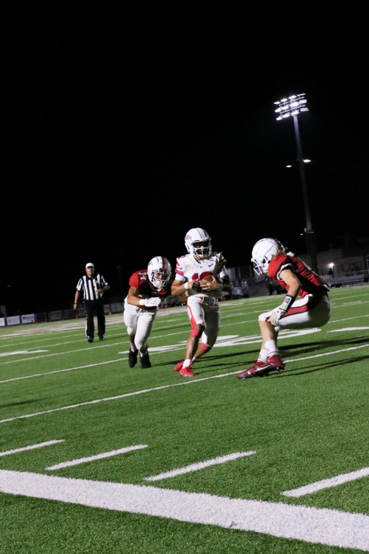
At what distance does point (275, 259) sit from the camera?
6924 millimetres

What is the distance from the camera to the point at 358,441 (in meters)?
4.05

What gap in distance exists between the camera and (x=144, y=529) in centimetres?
293

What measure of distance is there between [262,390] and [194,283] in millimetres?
2072

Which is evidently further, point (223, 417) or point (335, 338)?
point (335, 338)

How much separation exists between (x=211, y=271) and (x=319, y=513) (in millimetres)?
5709

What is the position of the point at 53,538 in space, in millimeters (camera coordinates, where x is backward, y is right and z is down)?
(-2943, -547, 1090)

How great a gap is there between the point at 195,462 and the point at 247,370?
336cm

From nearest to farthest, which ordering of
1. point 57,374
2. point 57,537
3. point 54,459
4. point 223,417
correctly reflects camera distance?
point 57,537
point 54,459
point 223,417
point 57,374

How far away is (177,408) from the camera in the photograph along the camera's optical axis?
5.98 meters

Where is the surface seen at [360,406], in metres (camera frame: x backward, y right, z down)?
(-5.09, 1.26, 0.93)

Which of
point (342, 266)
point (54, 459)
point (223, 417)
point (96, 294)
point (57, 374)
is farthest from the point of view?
point (342, 266)

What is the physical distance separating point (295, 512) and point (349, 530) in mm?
312

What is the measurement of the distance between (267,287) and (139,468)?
37864mm

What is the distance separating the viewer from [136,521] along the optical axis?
3.04m

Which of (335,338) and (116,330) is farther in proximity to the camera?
(116,330)

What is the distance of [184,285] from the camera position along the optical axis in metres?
8.10

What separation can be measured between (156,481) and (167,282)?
5692 mm

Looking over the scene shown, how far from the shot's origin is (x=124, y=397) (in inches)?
274

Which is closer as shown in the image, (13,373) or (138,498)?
(138,498)

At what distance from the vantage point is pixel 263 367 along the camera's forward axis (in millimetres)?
7117

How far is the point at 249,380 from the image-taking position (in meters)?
7.13

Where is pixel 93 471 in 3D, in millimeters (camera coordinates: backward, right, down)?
(-4035, -520, 1111)
